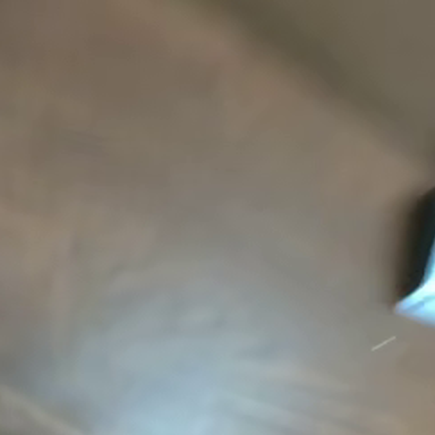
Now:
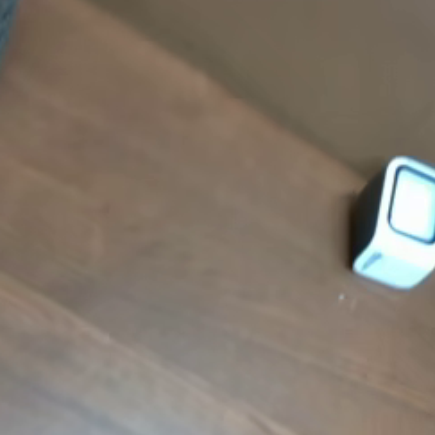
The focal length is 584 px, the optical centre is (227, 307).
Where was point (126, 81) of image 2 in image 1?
[117, 47]
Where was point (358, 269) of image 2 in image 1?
[406, 311]
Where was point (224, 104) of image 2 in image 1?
[253, 70]
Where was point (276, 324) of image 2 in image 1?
[292, 391]
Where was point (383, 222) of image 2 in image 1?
out of view
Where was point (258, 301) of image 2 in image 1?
[272, 361]
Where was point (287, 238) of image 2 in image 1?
[320, 267]
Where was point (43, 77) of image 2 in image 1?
[2, 53]
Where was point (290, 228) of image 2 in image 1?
[327, 251]
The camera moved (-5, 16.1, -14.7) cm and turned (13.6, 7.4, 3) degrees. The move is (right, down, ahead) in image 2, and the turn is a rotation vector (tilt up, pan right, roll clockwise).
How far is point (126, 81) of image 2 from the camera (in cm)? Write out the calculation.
Match in image 1: (117, 47)
Lens distortion: small
Without the rotation = (117, 47) rotated by (-13.6, -7.4, -3) degrees = (38, 202)
Disparity in y = 202 - 81 = 121 px
Pixels from centre = 202 - 307 = -105 px
Depth = (focal length * move down - pixels from centre * move ahead) / disparity = (584 * 16.1 - (-105) * (-14.7)) / 121 = (9402.4 - 1543.5) / 121 = 7858.9 / 121 = 64.9 cm
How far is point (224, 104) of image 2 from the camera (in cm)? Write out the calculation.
Match in image 1: (253, 70)
Lens distortion: small
Without the rotation = (253, 70) rotated by (-13.6, -7.4, -3) degrees = (170, 220)
Disparity in y = 220 - 104 = 116 px
Pixels from centre = 220 - 307 = -87 px
Depth = (focal length * move down - pixels from centre * move ahead) / disparity = (584 * 16.1 - (-87) * (-14.7)) / 116 = (9402.4 - 1278.9) / 116 = 8123.5 / 116 = 70.0 cm
